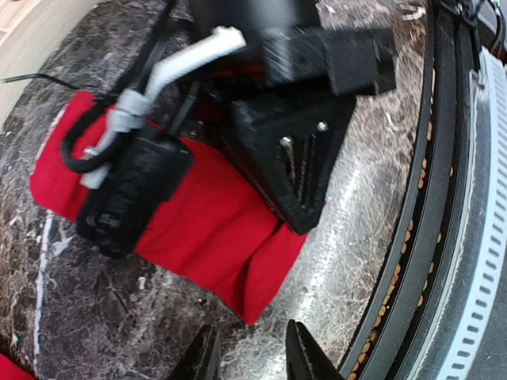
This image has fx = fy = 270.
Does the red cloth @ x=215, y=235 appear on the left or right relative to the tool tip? Left
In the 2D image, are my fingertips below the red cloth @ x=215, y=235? Yes
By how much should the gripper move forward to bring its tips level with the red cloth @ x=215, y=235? Approximately 70 millimeters
